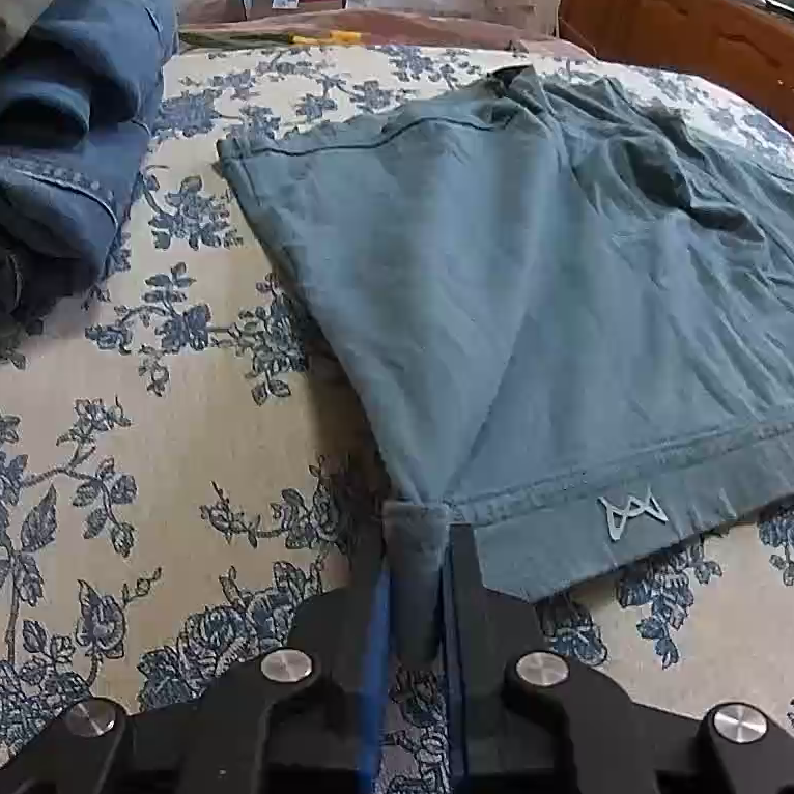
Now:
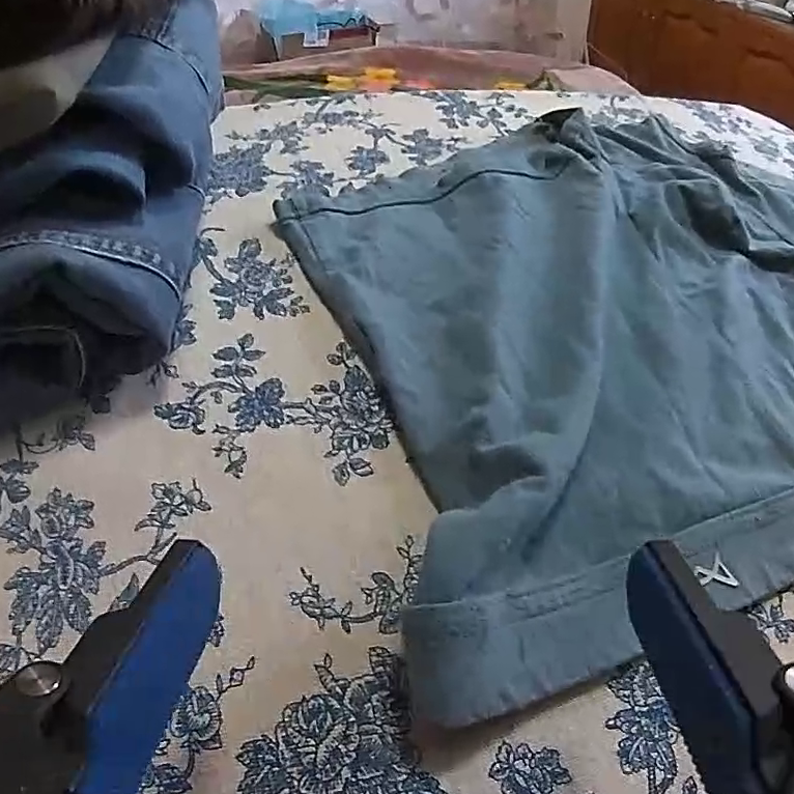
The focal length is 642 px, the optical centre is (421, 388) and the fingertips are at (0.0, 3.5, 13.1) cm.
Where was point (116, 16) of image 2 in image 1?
out of view
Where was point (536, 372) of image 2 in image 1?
[467, 308]
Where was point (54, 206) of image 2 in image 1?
[1, 134]
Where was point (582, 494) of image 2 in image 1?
[508, 421]
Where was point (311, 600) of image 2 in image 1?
[220, 514]
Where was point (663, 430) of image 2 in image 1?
[594, 368]
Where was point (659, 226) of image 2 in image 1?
[601, 179]
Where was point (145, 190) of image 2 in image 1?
[89, 121]
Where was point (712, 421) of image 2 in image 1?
[643, 363]
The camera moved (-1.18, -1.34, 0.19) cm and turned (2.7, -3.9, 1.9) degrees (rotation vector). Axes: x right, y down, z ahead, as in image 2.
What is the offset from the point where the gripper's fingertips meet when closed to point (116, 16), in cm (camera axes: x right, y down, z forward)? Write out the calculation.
Match in image 1: out of view, so can't triangulate
Depth ≈ 17.9 cm
Right of the camera ≈ -10.7 cm
Down from the camera ≈ -13.1 cm
Offset = (right, down, depth) − fingertips = (-10.7, -13.1, 17.9) − (0.0, 3.5, 13.1) = (-10.7, -16.6, 4.8) cm
Would closing now pinch that exact spot? no
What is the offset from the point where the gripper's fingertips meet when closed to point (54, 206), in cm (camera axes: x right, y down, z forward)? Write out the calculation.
Match in image 1: (1, 134)
Lens distortion: too large to triangulate
Depth ≈ 18.8 cm
Right of the camera ≈ -12.6 cm
Down from the camera ≈ -6.2 cm
Offset = (right, down, depth) − fingertips = (-12.6, -6.2, 18.8) − (0.0, 3.5, 13.1) = (-12.6, -9.7, 5.7) cm
Would closing now pinch that exact spot? no
